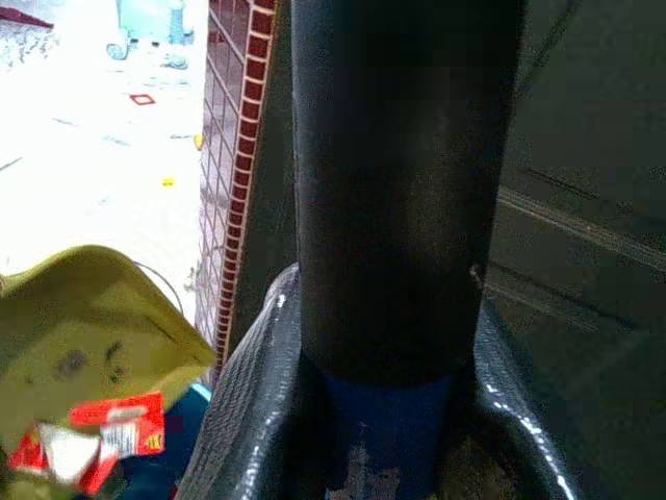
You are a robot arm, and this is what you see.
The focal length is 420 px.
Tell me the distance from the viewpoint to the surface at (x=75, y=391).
525 millimetres
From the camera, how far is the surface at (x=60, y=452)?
497 millimetres
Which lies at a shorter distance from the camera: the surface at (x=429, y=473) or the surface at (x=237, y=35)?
the surface at (x=429, y=473)
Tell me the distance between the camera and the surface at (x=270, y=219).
460 millimetres
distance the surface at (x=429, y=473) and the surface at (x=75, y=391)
587 millimetres
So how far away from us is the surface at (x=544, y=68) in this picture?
330 millimetres
